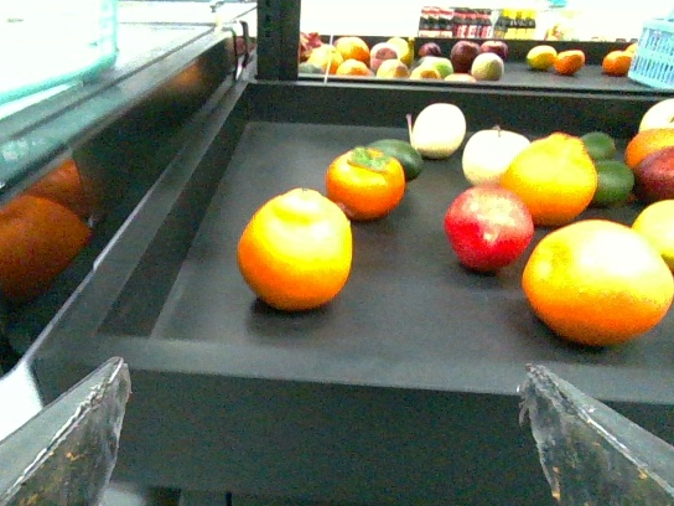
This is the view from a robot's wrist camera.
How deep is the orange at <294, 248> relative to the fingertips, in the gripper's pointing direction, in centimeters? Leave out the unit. 23.2
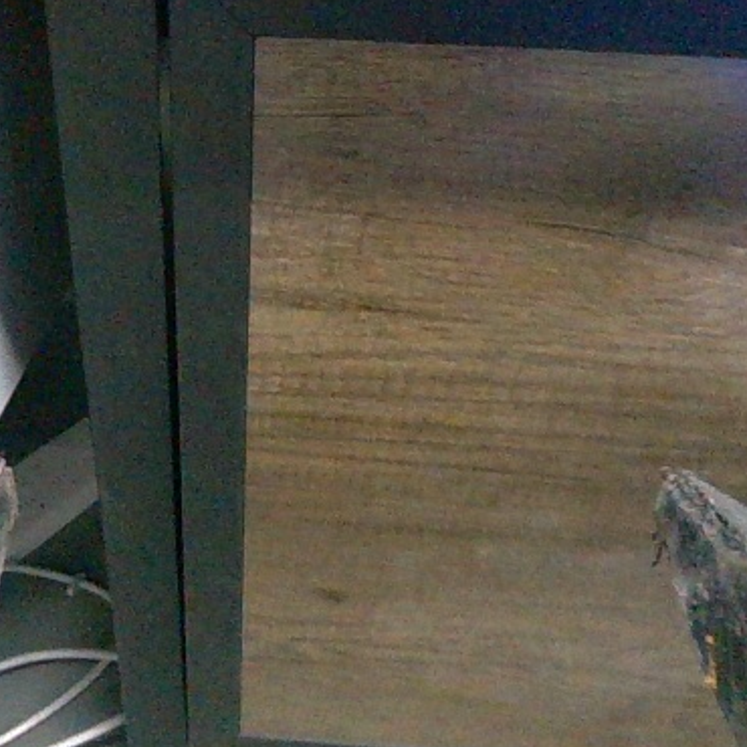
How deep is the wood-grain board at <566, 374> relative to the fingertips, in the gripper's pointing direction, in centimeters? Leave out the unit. 18.9
